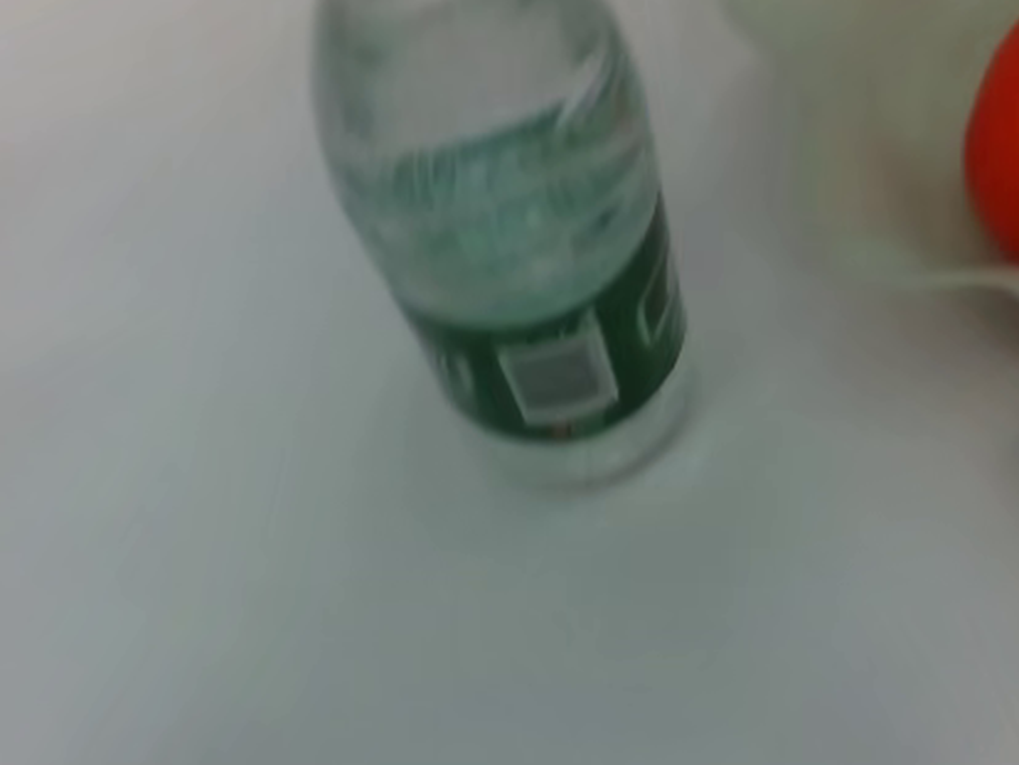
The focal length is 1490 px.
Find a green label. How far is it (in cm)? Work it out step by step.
Location: (562, 380)
Opposite edges: (448, 395), (680, 297)
Size in the image = √((680 − 448)² + (395 − 297)²) = 252 px
Real size ≈ 5.3 cm
Distance from the camera = focal length × real size / size in the image = 1490 × 5.3 / 252 = 31.3 cm
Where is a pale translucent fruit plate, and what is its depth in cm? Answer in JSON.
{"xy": [884, 55], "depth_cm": 36.1}
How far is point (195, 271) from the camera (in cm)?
40.7
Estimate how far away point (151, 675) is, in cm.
36.0
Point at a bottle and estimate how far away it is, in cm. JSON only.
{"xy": [483, 134], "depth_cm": 24.7}
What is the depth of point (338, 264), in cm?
39.8
